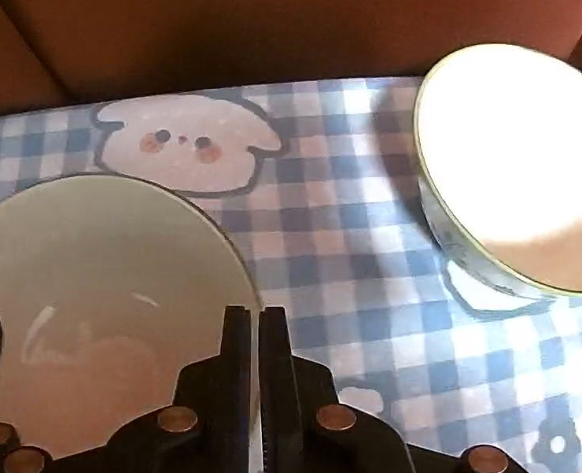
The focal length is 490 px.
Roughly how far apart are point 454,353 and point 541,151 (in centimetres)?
11.0

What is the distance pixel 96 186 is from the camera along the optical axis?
0.135 m

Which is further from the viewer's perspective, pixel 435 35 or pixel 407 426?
pixel 435 35

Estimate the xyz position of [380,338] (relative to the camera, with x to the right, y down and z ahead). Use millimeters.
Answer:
(41, 46, 213)

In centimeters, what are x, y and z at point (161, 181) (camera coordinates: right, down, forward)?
(-6.7, -2.8, 24.3)

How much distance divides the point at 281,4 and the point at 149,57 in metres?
0.080

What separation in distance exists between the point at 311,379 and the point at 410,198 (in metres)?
0.172

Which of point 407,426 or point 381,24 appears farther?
point 381,24

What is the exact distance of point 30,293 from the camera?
0.141 m

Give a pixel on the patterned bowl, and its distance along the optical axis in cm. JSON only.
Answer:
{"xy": [538, 173], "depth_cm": 22.8}

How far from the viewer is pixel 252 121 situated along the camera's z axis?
261 mm

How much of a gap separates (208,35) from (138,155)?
75 mm

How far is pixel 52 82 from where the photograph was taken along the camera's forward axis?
248 millimetres

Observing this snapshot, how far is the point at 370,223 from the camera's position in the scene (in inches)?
9.37

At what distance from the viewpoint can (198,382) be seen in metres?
0.089

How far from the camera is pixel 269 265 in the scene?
0.741 feet

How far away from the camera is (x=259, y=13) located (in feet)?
0.754
